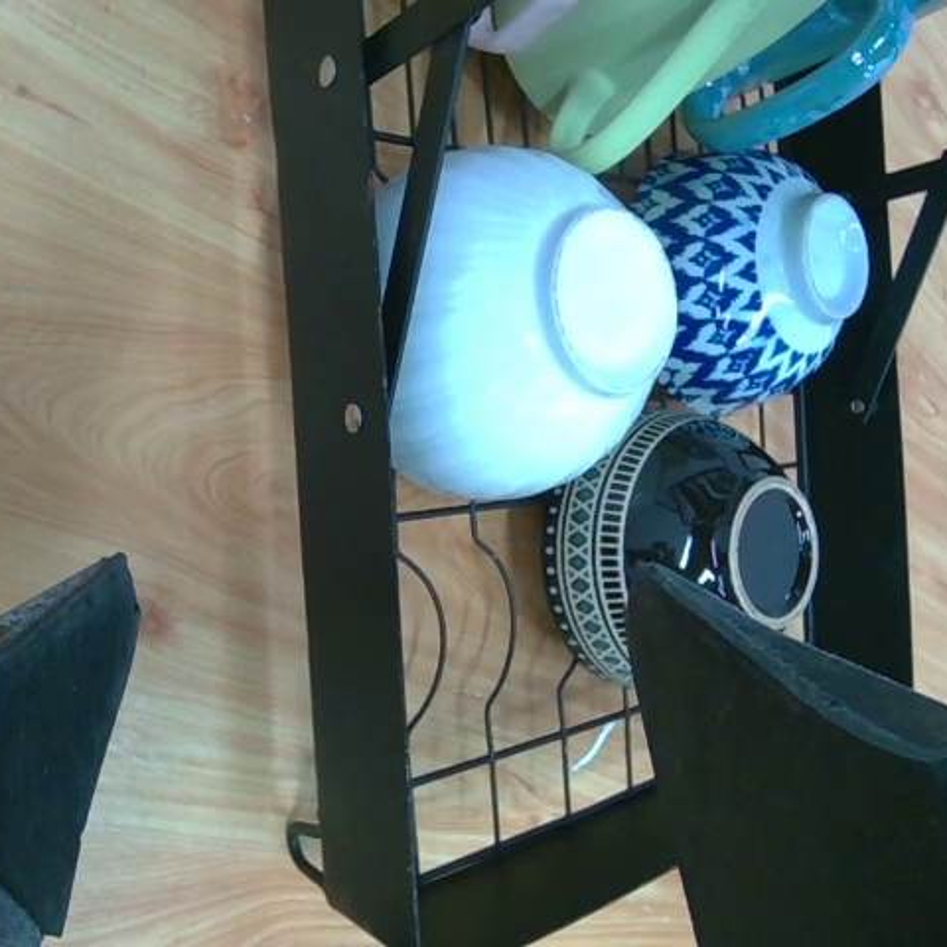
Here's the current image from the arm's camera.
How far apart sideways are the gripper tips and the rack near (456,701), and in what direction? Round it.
Right: 3cm
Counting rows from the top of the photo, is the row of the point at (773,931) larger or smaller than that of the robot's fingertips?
Larger
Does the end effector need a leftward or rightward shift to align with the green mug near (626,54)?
Right
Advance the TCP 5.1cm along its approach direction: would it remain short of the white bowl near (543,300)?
Yep
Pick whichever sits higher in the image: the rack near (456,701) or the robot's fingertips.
The robot's fingertips
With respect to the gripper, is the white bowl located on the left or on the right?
Right
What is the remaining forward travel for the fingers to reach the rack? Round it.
6cm
